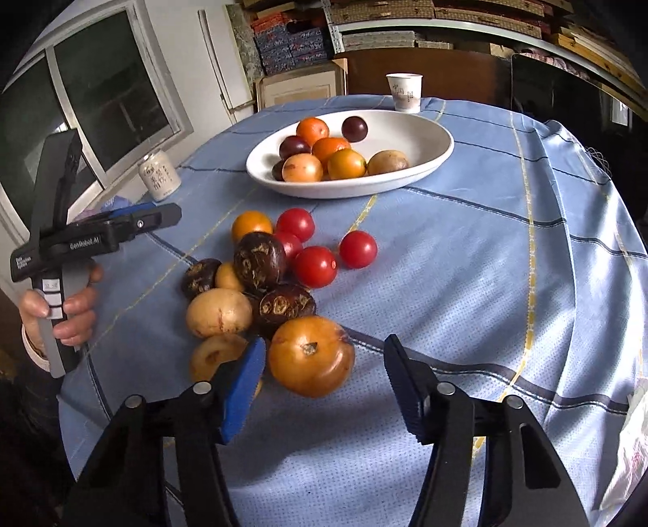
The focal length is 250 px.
- Could a parallel gripper set to 2 centimeters close around the big orange fruit at pixel column 311, row 356? Yes or no?
- no
